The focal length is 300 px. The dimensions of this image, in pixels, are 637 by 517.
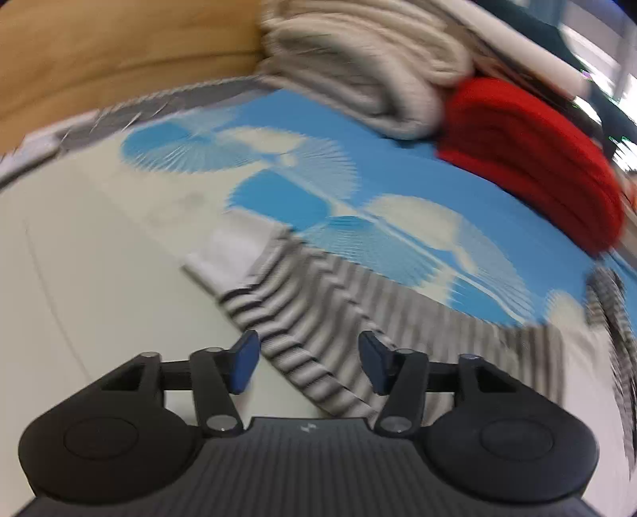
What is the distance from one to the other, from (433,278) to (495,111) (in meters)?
0.466

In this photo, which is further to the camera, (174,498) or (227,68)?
(227,68)

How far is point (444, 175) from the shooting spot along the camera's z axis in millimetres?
555

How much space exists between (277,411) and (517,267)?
0.418 m

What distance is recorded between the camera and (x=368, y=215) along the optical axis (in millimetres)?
392

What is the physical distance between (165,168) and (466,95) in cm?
63.9

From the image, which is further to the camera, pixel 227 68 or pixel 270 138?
pixel 227 68

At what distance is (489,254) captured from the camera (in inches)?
15.64

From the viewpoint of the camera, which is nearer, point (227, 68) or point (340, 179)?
point (340, 179)

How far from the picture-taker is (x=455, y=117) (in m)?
0.566

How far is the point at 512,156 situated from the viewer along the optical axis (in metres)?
0.539

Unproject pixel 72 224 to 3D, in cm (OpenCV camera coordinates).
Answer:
(-30.0, -5.3, 27.2)

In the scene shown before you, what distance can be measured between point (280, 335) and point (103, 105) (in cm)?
73.3

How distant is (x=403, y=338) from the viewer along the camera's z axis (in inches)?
10.11

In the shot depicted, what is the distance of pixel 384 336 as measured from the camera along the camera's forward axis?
25.4 centimetres

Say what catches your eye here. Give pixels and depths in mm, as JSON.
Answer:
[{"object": "folded red blanket", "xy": [530, 159], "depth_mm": 510}, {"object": "striped sleeve", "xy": [319, 306], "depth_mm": 253}, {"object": "bed sheet", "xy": [100, 278], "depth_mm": 236}]

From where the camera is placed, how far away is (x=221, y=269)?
0.268 m

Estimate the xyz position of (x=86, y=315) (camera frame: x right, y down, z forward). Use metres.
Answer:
(-0.207, 0.045, 0.207)
